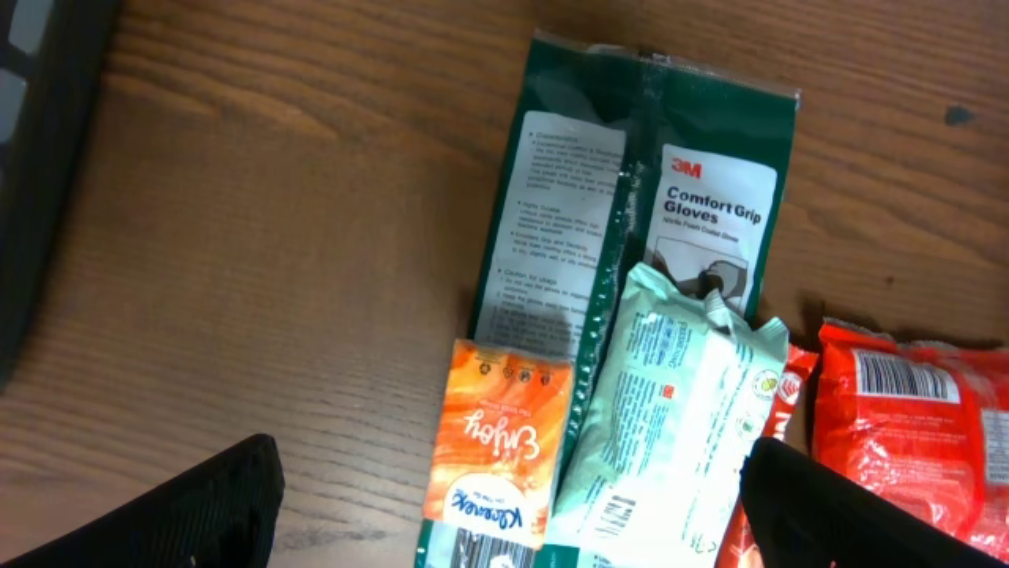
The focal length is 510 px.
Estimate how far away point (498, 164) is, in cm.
25.5
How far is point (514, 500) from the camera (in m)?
0.201
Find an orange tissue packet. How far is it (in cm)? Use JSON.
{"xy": [506, 407], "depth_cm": 20.4}
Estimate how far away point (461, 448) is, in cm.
20.7
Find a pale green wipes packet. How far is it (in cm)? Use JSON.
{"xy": [691, 369], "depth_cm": 21.5}
